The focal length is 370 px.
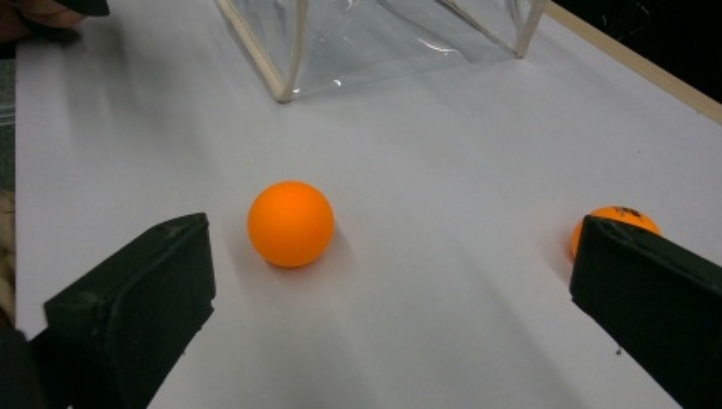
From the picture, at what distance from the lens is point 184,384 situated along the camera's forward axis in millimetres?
143

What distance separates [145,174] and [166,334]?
0.545ft

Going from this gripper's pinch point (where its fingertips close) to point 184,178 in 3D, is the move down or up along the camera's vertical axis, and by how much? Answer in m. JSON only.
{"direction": "up", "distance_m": 0.021}

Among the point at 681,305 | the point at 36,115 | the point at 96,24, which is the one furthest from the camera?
the point at 96,24

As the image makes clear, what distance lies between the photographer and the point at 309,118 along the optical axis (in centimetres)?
25.1

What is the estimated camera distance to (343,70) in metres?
0.292

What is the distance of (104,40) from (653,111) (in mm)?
450

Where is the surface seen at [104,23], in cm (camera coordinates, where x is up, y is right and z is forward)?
(14.3, -20.1, 28.9)

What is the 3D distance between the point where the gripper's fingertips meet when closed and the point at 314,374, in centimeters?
8.0

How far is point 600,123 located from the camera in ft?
0.972

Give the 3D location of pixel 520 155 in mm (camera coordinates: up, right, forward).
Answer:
(33, 111, 257)

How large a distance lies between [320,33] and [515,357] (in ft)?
0.948

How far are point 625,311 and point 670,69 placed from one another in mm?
1912

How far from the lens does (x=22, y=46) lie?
25.7cm

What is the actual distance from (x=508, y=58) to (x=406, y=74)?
0.368ft

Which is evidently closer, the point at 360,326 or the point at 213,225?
the point at 360,326

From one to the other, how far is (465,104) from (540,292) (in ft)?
0.512

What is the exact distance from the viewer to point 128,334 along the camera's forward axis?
0.183 ft

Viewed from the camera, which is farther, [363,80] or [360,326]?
[363,80]

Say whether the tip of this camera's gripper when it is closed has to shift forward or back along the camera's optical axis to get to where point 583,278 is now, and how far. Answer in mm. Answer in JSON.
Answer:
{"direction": "back", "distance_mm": 27}

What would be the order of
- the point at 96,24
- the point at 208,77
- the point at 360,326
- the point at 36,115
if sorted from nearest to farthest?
the point at 360,326 < the point at 36,115 < the point at 208,77 < the point at 96,24

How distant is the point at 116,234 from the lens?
0.585ft

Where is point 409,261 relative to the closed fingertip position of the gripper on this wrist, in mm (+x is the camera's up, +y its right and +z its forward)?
(-23, 17, 79)

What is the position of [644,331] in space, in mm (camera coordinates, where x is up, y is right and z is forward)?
(-26, 57, 73)

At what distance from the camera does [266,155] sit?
225mm

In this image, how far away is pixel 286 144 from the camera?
23.3 centimetres
